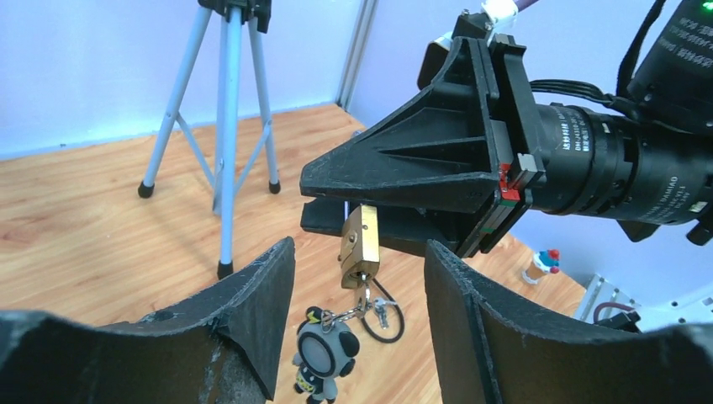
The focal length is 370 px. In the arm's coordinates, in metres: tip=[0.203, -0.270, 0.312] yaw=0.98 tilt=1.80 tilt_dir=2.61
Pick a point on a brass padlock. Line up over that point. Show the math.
Brass padlock: at (360, 247)
Spot straight below the gripper: (359, 248)
Gap right in the image ~ -0.002 m
Gap up in the image ~ -0.005 m
Image right, in the arm's axes = (cos(yaw), sin(yaw)) = (cos(0.98), sin(0.98)) = (0.557, 0.830)
Image up, in the arm's axes = (-sin(yaw), cos(yaw)) = (-0.830, 0.557)
Move = gap right * image right + gap up * image up = -0.002 * (0.557, 0.830) + (-0.005) * (-0.830, 0.557) = (0.003, -0.004) m
Target = tip + move = (0.203, -0.270) + (0.003, -0.004) = (0.206, -0.274) m
Length of the move = sqrt(0.003**2 + (-0.004)**2) = 0.005 m
Lined up before the move (within 0.02 m)? 0.005 < 0.02, so yes
